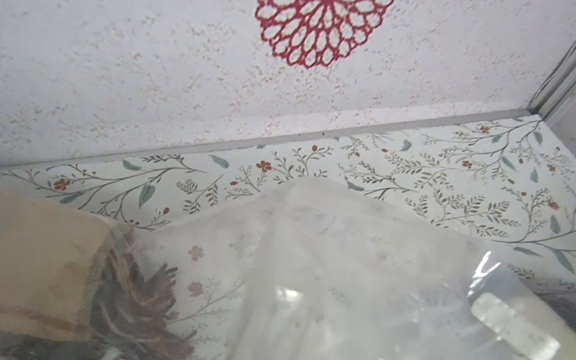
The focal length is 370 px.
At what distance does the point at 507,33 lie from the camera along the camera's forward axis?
0.544 m

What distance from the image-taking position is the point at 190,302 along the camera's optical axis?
346mm

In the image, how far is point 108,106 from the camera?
1.438 ft

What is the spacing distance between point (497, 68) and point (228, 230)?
47.6cm

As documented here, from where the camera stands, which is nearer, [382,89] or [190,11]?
[190,11]

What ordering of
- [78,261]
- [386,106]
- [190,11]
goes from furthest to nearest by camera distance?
[386,106] > [190,11] > [78,261]

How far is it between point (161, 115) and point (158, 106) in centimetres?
1.3

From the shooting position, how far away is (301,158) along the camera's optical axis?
1.605ft

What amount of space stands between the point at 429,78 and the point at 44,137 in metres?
0.507

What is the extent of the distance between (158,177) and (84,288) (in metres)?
0.159

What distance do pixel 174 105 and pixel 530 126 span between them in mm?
545

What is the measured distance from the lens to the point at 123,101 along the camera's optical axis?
440 mm

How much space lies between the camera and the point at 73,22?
37.2 cm

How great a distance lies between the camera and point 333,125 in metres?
0.555

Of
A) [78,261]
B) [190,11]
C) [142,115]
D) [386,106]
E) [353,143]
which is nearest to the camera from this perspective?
[78,261]

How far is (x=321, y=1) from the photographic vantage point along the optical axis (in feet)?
1.429

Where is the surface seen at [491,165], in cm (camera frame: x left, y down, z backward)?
(-29.1, -1.7, -53.4)

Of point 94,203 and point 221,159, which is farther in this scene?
point 221,159

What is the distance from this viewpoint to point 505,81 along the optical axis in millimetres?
613

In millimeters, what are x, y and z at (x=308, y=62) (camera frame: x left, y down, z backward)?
(-25, -134, -483)

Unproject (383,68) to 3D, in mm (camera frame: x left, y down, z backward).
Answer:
(-129, -139, -523)

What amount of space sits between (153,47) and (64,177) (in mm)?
167

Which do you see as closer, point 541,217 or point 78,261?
point 78,261
